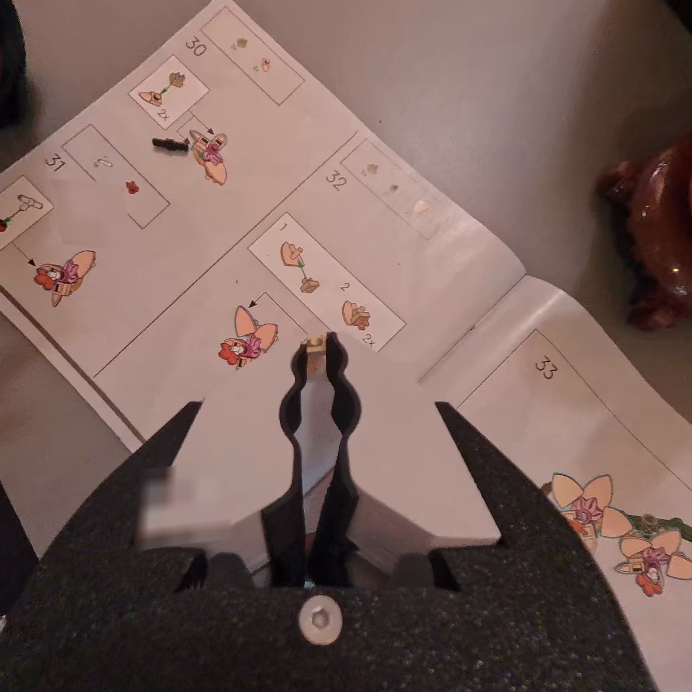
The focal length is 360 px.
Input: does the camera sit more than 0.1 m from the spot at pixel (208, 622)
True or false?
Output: False
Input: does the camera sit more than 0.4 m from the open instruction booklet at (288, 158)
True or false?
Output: False
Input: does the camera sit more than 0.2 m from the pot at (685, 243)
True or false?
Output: False
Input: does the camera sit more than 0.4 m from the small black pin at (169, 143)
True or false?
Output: False
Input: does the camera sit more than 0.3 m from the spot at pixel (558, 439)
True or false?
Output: False
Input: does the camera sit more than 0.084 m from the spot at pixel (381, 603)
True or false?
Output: False
